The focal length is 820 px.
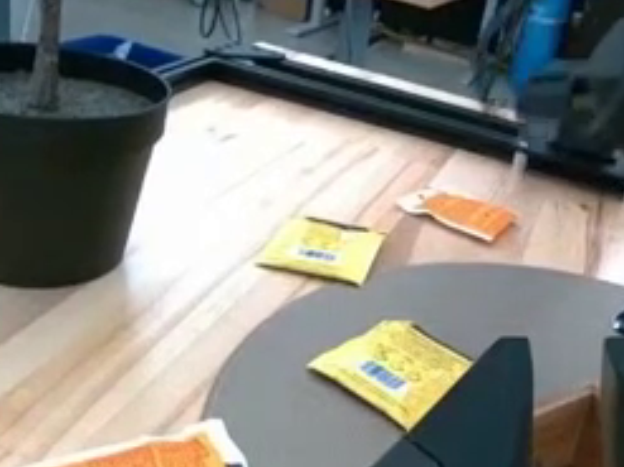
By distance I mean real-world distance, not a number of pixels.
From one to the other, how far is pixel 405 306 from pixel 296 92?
0.378 m

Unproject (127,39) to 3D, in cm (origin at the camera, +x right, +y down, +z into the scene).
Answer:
(-67.5, -74.1, 333.8)

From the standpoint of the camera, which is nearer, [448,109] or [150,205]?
[150,205]

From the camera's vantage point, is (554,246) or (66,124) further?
(554,246)

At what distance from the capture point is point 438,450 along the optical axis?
0.072 metres

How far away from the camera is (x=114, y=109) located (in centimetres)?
46.2

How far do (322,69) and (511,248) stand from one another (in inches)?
14.66

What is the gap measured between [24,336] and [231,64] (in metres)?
0.466

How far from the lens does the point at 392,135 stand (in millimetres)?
764

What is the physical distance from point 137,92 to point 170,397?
186 mm

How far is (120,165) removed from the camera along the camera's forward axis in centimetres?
43.3

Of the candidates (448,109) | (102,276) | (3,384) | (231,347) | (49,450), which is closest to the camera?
(49,450)

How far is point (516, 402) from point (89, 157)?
14.20 inches

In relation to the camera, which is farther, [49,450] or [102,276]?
[102,276]

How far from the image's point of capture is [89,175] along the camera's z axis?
1.388ft

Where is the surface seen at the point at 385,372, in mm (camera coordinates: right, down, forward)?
(37, 69, 407)

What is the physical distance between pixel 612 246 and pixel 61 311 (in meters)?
0.391

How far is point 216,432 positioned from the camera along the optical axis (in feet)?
1.149

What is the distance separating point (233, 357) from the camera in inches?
16.36

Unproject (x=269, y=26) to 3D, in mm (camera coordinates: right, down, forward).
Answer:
(-173, -928, 3794)

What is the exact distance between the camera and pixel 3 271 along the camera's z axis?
44.6cm

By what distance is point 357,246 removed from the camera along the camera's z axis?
21.26 inches

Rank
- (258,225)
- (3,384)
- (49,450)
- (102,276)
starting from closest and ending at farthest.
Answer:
(49,450) → (3,384) → (102,276) → (258,225)
